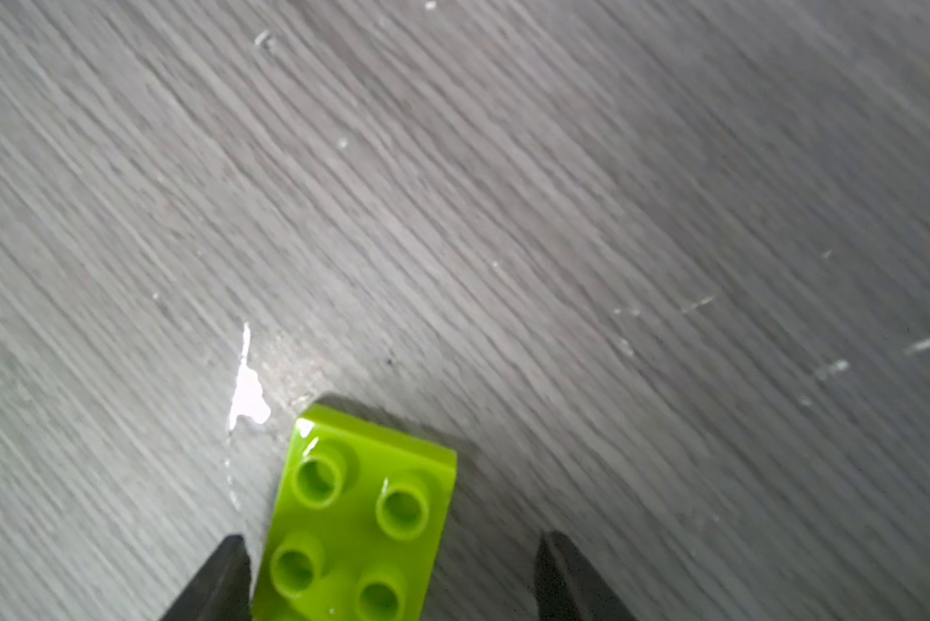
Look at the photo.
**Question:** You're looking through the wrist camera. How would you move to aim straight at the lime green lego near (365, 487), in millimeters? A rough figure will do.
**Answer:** 8 mm to the left / 15 mm up.

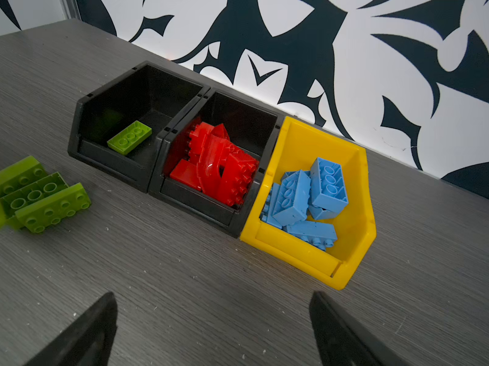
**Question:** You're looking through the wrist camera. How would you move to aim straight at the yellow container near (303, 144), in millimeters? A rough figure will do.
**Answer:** 121 mm to the right / 2 mm up.

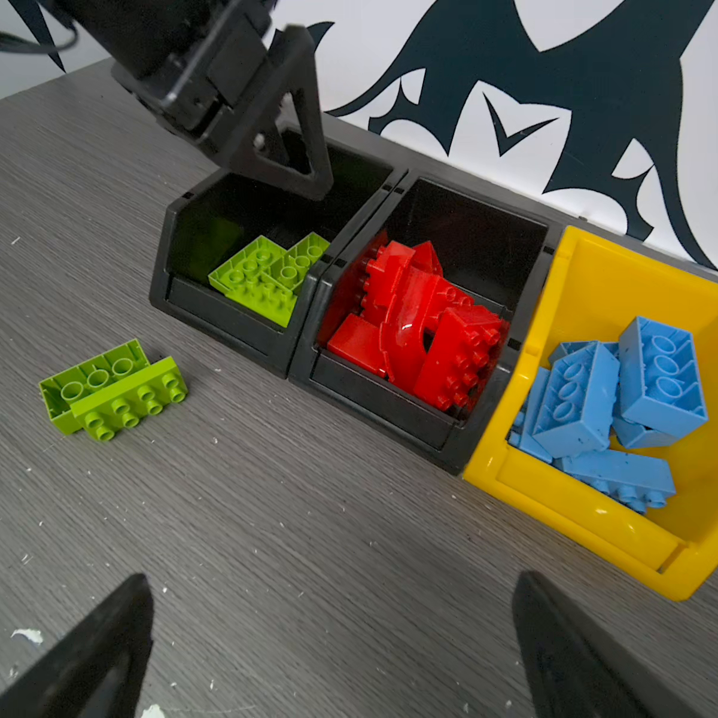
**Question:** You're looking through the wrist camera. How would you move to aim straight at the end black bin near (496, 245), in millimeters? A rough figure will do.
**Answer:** 114 mm to the right / 24 mm up.

